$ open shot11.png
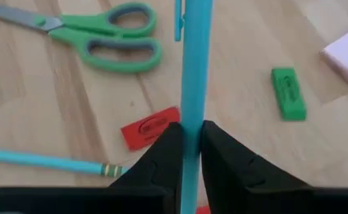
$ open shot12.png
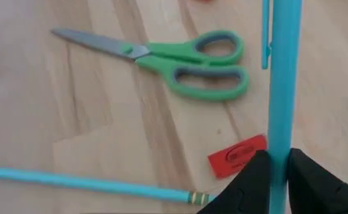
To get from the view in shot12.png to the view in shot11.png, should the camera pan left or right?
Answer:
right
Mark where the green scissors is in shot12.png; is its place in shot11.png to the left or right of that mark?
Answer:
left
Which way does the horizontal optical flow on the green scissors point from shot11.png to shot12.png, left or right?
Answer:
right
